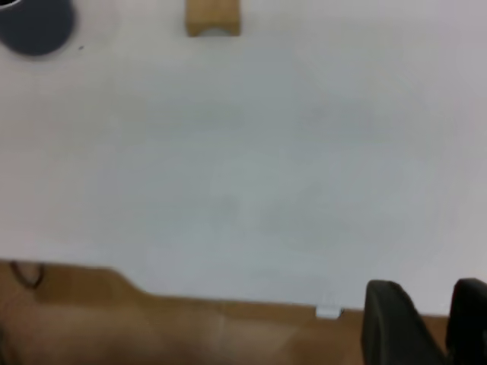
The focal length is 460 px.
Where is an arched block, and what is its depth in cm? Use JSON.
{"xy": [213, 17], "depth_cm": 51.0}
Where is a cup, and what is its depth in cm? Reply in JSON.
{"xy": [37, 26], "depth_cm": 53.3}
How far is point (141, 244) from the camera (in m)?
0.48
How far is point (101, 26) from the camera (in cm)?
54.8
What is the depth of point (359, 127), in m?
0.50
